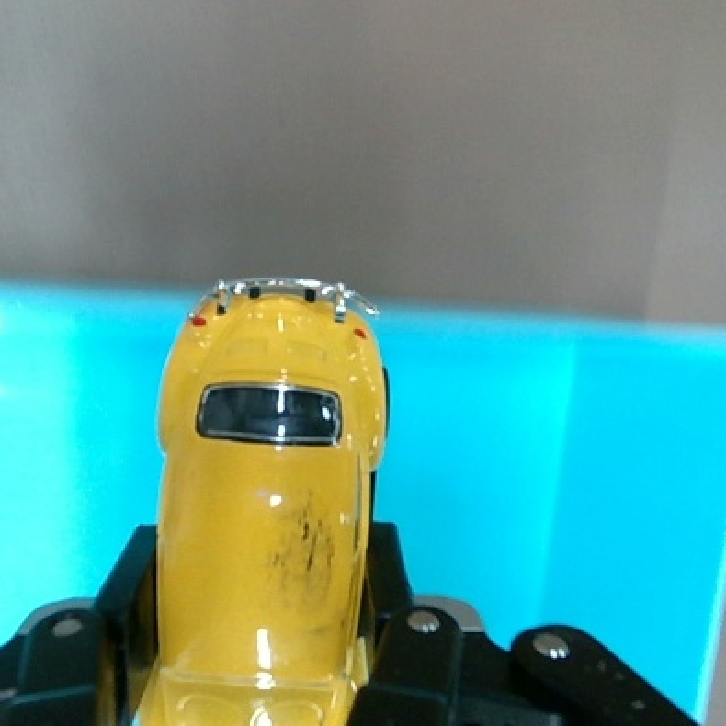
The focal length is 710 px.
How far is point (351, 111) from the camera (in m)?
0.312
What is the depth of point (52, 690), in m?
0.093
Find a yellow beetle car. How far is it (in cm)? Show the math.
Pixel: (274, 381)
Edge pixels: (163, 498), (370, 511)
Span in pixels = sqrt((370 - 163)^2 + (511 - 498)^2) = 207 px
True span ≈ 4.2 cm
Distance = focal length * true span / span in pixels = 710 * 4.2 / 207 = 14.4 cm
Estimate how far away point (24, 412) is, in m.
0.286
